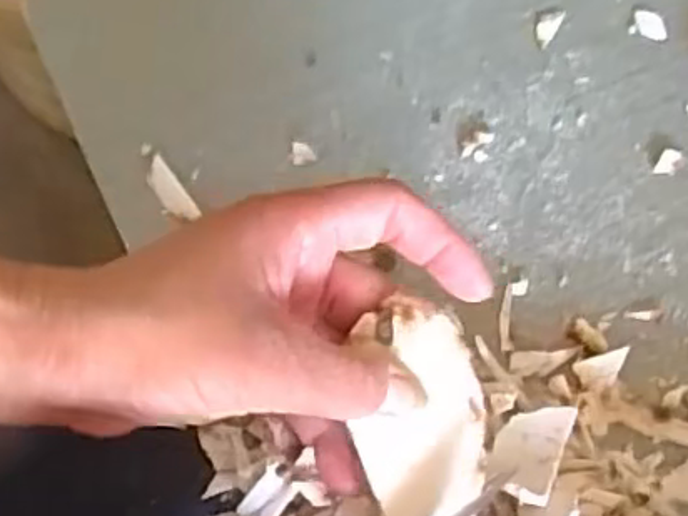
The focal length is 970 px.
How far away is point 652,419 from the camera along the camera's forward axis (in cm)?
37.9

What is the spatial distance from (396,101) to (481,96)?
0.04 m

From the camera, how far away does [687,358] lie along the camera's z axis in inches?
15.49

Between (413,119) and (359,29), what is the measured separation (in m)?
0.05

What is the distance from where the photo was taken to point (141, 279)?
0.26m

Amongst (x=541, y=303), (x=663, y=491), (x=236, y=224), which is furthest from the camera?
(x=541, y=303)

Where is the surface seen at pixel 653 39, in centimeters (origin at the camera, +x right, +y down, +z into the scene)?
(14.5, -10.1, 46.9)

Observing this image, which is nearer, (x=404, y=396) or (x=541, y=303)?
(x=404, y=396)

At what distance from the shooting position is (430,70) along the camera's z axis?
46.5 centimetres

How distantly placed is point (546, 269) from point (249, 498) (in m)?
0.16

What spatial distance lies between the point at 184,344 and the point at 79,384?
30 millimetres

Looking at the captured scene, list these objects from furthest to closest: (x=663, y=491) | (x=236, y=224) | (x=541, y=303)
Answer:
(x=541, y=303), (x=663, y=491), (x=236, y=224)

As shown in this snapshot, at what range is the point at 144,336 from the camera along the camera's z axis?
0.26 m

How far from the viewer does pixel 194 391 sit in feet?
0.85

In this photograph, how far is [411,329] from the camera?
11.85 inches

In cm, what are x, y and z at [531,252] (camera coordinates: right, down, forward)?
(8.0, -0.2, 41.8)

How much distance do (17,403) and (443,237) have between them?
13.7cm

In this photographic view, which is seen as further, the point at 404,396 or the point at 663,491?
the point at 663,491

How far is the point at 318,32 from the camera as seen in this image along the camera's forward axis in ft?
1.55

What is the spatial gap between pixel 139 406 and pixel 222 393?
0.074 feet

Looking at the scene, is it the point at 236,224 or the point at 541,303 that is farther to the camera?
the point at 541,303

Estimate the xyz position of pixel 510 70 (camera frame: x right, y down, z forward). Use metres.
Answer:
(0.076, -0.085, 0.459)

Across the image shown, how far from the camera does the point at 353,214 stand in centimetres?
29.3
